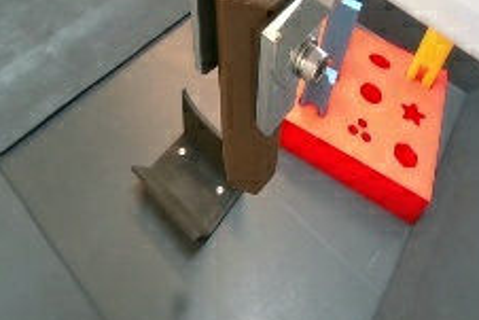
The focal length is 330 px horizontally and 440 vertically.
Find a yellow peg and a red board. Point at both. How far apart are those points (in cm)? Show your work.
Yellow peg: pixel (433, 49), depth: about 50.8 cm
Red board: pixel (378, 134), depth: about 48.6 cm
Offset across the image: about 13.8 cm
Depth offset = 50.8 - 48.6 = 2.2 cm
Total distance = sqrt(offset across the image^2 + depth offset^2) = sqrt(13.8^2 + 2.2^2) = 14.0 cm
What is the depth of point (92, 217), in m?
0.45
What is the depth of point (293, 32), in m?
0.11
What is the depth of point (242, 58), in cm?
12.9
